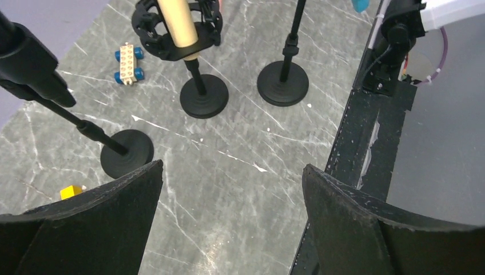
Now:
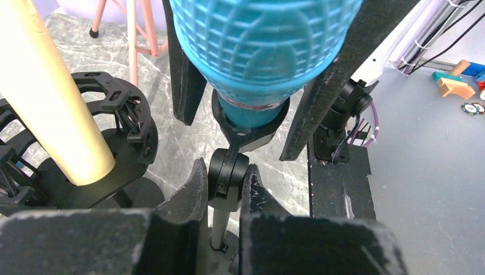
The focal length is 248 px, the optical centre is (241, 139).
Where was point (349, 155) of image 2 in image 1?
[394, 90]
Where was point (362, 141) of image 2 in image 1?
[415, 81]
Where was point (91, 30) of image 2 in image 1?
out of view
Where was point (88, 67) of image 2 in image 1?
out of view
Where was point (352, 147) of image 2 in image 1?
[401, 84]
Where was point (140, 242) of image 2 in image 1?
on the gripper
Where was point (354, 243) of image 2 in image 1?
on the gripper
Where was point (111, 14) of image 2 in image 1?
out of view
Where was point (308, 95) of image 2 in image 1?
moved
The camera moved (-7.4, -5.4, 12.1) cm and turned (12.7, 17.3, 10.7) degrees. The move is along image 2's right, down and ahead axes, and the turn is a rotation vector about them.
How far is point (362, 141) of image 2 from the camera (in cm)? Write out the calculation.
Match in image 1: (415, 81)
Lens distortion: small
Corrected for the turn = (415, 81) rotated by (-12.7, -17.3, -10.7) degrees = (311, 121)
Parallax in x = 311 - 362 = -51 px
Pixels from centre = 311 - 241 = 70 px
Depth = (focal length * move right - pixels from centre * move ahead) / parallax = (248 * (-7.4) - 70 * 12.1) / (-51) = (-1835.2 - 847) / (-51) = -2682.2 / (-51) = 52.6 cm
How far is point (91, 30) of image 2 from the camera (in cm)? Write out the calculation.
Match in image 1: out of view, so can't triangulate
Depth: about 61.3 cm
